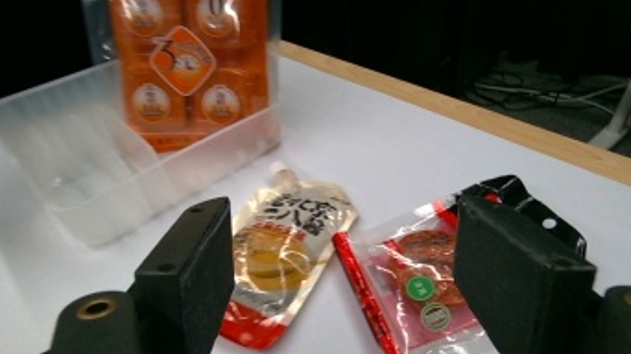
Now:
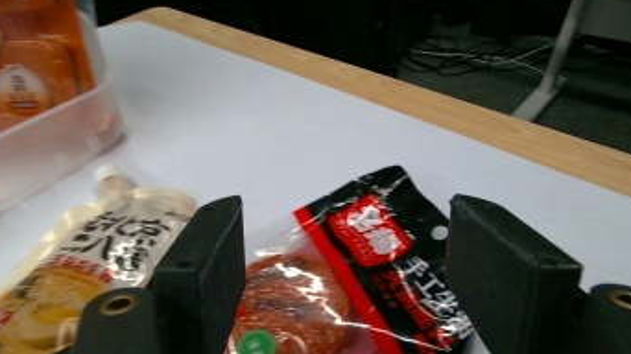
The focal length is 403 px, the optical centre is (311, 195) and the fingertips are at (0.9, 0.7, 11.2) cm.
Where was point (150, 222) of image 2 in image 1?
[322, 203]
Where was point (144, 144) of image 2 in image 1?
[294, 149]
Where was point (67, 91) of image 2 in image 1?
[252, 105]
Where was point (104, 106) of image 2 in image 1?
[274, 118]
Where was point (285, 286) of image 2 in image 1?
[436, 251]
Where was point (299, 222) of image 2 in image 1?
[435, 210]
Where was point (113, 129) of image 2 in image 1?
[275, 136]
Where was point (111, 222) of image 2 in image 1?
[292, 201]
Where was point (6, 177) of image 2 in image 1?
[206, 166]
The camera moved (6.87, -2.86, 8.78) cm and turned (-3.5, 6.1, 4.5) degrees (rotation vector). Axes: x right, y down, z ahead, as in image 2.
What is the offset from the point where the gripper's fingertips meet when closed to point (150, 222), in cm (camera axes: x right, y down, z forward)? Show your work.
Match in image 1: (322, 203)
Lens distortion: small
With the camera's turn undone = (322, 203) rotated by (3.5, -6.1, -4.5) degrees = (279, 179)
Disparity in x = 279 - 150 = 129 px
Pixels from centre = 279 - 311 = -32 px
Depth = (focal length * move right - pixels from centre * move ahead) / disparity = (403 * 6.87 - (-32) * 8.78) / 129 = (2768.61 - (-280.96)) / 129 = 3049.57 / 129 = 23.6 cm
Right of the camera = (x - centre x) * depth / focal length = (150 - 311) * 23.6 / 403 = -9.4 cm
Down from the camera = (y - centre y) * depth / focal length = (222 - 195) * 23.6 / 403 = 1.6 cm
Offset = (right, down, depth) - fingertips = (-9.4, 1.6, 23.6) - (0.9, 0.7, 11.2) = (-10.3, 0.9, 12.4) cm
Would closing now pinch that exact spot? no
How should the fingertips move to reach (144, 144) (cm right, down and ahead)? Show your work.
Match in image 1: (294, 149)
Lens distortion: small
With the camera's turn undone = (294, 149) rotated by (3.5, -6.1, -4.5) degrees = (246, 126)
Disparity in x = 246 - 144 = 102 px
Pixels from centre = 246 - 311 = -65 px
Depth = (focal length * move right - pixels from centre * move ahead) / disparity = (403 * 6.87 - (-65) * 8.78) / 102 = (2768.61 - (-570.7)) / 102 = 3339.31 / 102 = 32.7 cm
Right of the camera = (x - centre x) * depth / focal length = (144 - 311) * 32.7 / 403 = -13.6 cm
Down from the camera = (y - centre y) * depth / focal length = (144 - 195) * 32.7 / 403 = -4.1 cm
Offset = (right, down, depth) - fingertips = (-13.6, -4.1, 32.7) - (0.9, 0.7, 11.2) = (-14.5, -4.8, 21.5) cm
Would closing now pinch that exact spot? no
